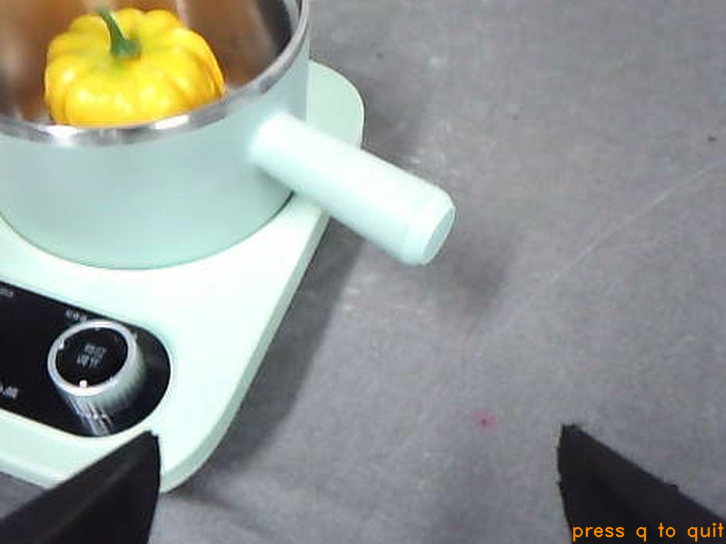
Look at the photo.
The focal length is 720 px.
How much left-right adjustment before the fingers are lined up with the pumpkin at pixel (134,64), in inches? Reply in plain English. The side-to-side move that centers the gripper on the pumpkin at pixel (134,64) is 3.9 in left.
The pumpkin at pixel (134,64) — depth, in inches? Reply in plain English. From the lens, the pumpkin at pixel (134,64) is about 12.7 in away.
